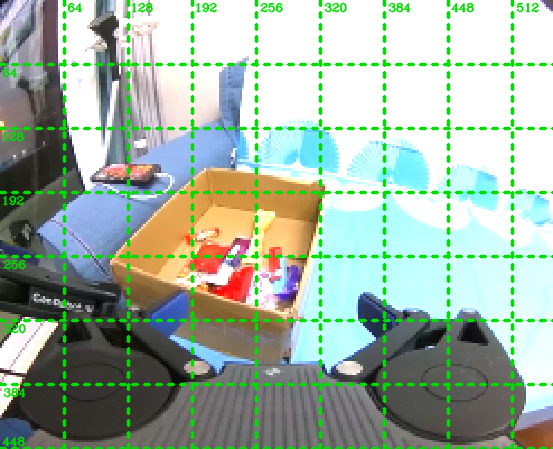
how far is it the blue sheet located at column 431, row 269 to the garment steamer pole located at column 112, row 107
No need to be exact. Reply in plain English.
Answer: Around 1039 mm, point to point.
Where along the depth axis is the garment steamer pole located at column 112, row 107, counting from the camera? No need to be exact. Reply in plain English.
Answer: 676 mm from the camera.
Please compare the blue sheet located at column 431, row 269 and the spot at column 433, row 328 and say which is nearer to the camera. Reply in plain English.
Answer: Closer: the spot at column 433, row 328
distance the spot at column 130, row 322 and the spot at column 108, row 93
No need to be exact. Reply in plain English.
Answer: Estimated: 983 mm.
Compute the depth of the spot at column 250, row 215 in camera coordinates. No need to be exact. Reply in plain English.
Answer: Looks like 599 mm.
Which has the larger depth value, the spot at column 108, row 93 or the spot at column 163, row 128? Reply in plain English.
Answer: The spot at column 163, row 128 is farther.
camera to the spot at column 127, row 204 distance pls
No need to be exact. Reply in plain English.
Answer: Its depth is about 420 mm.
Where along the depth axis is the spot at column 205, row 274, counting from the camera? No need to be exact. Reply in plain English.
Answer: Approximately 411 mm.
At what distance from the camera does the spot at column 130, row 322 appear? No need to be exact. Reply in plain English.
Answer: Approximately 76 mm.
